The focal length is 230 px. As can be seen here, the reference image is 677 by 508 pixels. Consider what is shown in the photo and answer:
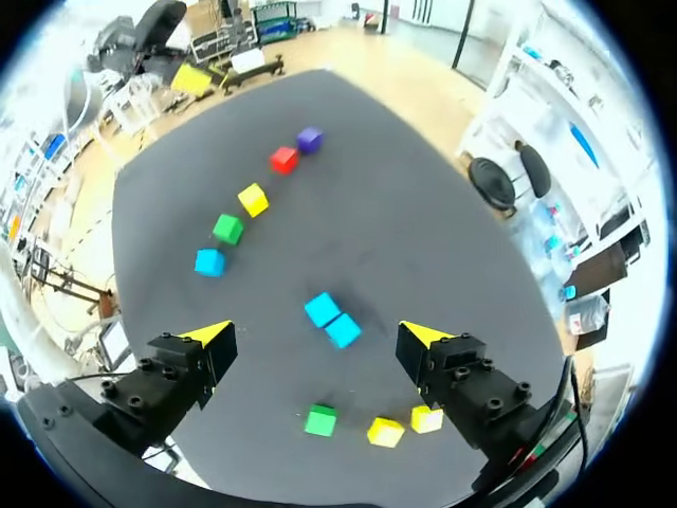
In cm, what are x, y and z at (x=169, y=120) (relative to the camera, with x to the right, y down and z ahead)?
(-170.0, -139.6, 173.7)

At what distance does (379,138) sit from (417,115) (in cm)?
157.1

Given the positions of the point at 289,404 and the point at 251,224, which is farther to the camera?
the point at 251,224

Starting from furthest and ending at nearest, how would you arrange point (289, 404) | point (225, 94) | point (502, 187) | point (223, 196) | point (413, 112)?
point (225, 94), point (413, 112), point (502, 187), point (223, 196), point (289, 404)

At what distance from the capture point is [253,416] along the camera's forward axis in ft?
0.725

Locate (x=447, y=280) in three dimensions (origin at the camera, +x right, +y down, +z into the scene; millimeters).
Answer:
(180, 50, 287)

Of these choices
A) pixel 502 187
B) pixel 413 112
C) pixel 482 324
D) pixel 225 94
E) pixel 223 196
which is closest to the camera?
pixel 482 324

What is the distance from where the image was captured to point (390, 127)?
0.400 meters

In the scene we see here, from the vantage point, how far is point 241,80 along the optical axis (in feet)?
5.336

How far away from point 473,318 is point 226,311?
35.3 centimetres

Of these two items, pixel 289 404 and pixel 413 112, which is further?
pixel 413 112

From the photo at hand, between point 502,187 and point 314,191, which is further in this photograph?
point 502,187

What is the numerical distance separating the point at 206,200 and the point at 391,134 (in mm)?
368

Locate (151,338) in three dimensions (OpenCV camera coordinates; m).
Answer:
(-0.272, 0.145, 0.254)

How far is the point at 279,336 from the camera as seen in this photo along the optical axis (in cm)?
26.5

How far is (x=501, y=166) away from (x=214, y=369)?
158.2 cm

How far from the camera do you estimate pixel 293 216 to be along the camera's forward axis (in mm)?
326

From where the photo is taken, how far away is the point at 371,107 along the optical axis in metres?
0.426

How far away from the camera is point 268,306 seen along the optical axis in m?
0.279

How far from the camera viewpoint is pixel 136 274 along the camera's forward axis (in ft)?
0.959

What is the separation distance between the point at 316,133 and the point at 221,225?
220 millimetres

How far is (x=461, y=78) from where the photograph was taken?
1903mm

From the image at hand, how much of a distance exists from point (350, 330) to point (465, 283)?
0.193 m
